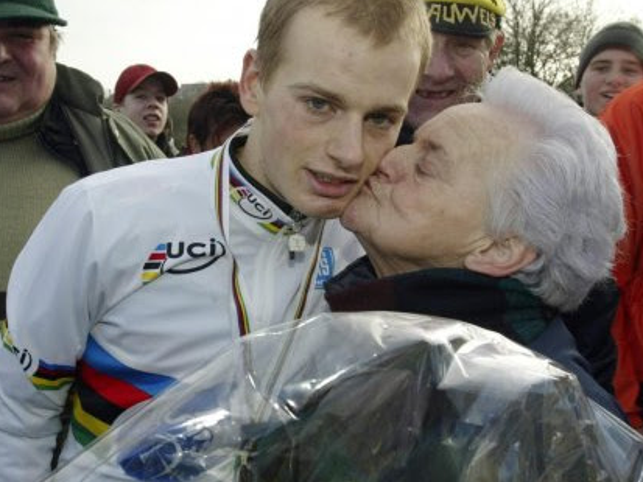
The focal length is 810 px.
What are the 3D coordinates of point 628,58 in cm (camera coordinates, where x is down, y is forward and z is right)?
(-105, 480, 175)

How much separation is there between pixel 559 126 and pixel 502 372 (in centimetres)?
85

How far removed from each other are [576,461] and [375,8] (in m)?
1.04

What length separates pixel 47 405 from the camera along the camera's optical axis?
1.80m

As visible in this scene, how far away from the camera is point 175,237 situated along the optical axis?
1.74m

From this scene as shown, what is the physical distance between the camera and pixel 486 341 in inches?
39.8

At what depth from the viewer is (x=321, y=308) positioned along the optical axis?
72.0 inches

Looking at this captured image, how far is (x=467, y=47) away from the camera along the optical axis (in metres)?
2.73

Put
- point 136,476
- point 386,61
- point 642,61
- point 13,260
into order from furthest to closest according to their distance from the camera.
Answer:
1. point 642,61
2. point 13,260
3. point 386,61
4. point 136,476

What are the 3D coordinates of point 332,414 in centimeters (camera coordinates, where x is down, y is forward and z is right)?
(20, 91, 1)

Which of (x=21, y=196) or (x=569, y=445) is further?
(x=21, y=196)

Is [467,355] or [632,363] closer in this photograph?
[467,355]

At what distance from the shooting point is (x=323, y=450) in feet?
2.95

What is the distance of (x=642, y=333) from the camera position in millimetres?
3048

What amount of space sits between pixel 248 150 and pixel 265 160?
0.41ft

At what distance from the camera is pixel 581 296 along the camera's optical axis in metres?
1.55

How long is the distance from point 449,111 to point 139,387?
0.90 m

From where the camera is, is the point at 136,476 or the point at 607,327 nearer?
the point at 136,476

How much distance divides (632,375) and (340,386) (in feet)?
8.00

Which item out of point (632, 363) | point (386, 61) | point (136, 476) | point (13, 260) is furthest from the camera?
point (632, 363)

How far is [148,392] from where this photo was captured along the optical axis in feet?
5.65

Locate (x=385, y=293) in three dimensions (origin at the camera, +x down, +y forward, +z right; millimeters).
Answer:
(90, 1402, 109)

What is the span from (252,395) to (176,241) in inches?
33.7
